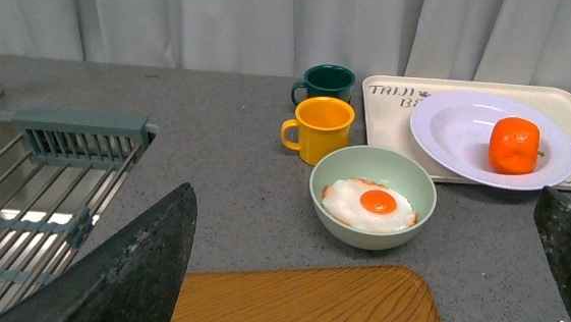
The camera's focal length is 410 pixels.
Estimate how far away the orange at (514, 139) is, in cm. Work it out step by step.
Physical size ~ 7.5 cm
Endpoints: (514, 117), (514, 173)
Apparent size = 173 - 117 = 56 px
Depth = focal length * physical size / apparent size = 410 * 7.5 / 56 = 54.9 cm
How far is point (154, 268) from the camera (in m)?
0.078
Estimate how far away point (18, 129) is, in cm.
60.8
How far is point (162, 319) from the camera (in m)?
0.084
